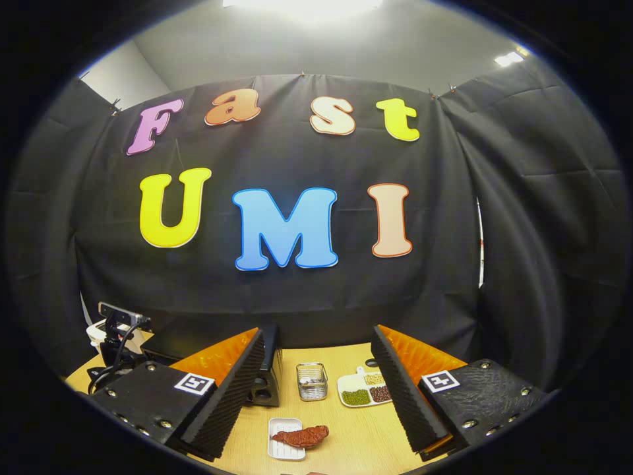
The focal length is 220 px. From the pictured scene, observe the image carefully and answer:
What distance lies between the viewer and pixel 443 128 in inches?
30.53

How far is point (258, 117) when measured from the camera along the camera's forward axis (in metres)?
0.662

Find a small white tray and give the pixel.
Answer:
(284, 448)

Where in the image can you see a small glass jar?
(312, 380)

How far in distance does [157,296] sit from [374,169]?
0.982 metres

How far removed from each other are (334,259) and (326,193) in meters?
0.255

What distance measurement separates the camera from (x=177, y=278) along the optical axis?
605 mm

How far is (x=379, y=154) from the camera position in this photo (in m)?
0.753

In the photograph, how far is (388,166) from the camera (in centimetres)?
75.8

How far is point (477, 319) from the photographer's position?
641 mm

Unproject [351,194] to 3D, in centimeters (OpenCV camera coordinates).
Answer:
(12.4, -17.3, 72.3)

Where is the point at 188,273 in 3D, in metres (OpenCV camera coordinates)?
(-0.436, 0.136, 0.613)

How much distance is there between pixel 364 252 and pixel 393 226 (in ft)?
0.518

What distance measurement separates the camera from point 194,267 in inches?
24.32

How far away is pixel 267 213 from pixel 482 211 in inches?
32.98

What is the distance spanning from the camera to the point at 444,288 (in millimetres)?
724

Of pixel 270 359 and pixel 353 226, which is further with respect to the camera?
pixel 353 226
